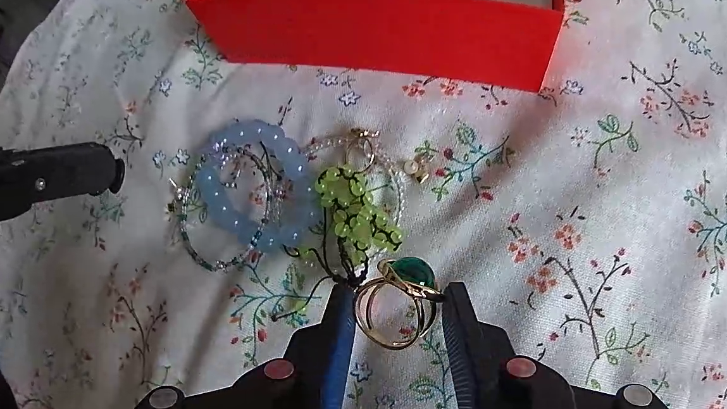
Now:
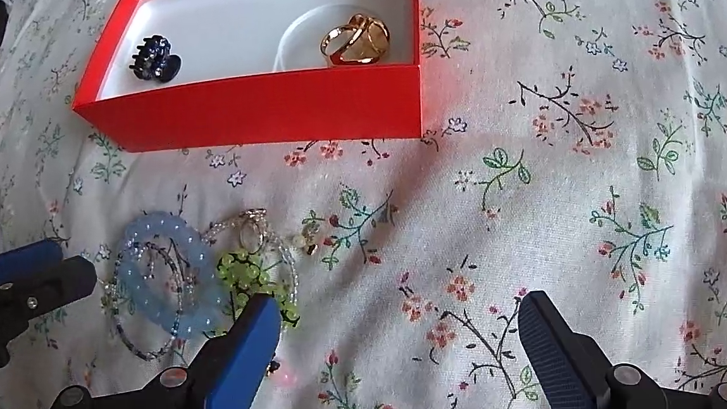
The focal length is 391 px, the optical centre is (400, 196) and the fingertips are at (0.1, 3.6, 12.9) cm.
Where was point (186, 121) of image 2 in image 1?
[306, 34]
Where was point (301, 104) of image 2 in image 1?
[434, 32]
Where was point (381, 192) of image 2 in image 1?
[498, 135]
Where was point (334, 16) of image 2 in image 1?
out of view
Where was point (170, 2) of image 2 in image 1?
out of view
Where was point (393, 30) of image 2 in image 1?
out of view
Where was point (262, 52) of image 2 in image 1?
out of view
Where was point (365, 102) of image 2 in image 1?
[501, 39]
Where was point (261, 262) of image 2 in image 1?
[366, 182]
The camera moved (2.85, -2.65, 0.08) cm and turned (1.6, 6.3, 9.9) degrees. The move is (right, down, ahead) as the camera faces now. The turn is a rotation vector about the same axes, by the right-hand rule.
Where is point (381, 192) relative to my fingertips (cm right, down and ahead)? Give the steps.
Same point in image 1: (498, 135)
Lens distortion: small
With the camera's turn undone = (498, 135) rotated by (-1.6, -6.3, -9.9) degrees = (443, 135)
Disparity in x = 443 − 381 = 62 px
Pixels from centre = 443 − 400 = 43 px
Depth = (focal length × move right − pixels from centre × move ahead) ÷ disparity = (391 × 2.85 − 43 × 0.08) ÷ 62 = (1114.35 − 3.44) ÷ 62 = 1110.91 ÷ 62 = 17.9 cm
Right of the camera = (x − centre x) × depth ÷ focal length = (381 − 400) × 17.9 ÷ 391 = -0.9 cm
Down from the camera = (y − centre y) × depth ÷ focal length = (192 − 196) × 17.9 ÷ 391 = -0.2 cm
Offset = (right, down, depth) − fingertips = (-0.9, -0.2, 17.9) − (0.1, 3.6, 12.9) = (-1.0, -3.8, 5.0) cm
Between the fingers? no
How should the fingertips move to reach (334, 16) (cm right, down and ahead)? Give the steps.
Same point in image 1: out of view, so can't triangulate
Depth by eye ≈ 17.1 cm
Right of the camera ≈ -3.2 cm
Down from the camera ≈ -8.6 cm
Offset = (right, down, depth) − fingertips = (-3.2, -8.6, 17.1) − (0.1, 3.6, 12.9) = (-3.3, -12.2, 4.2) cm
Between the fingers? no
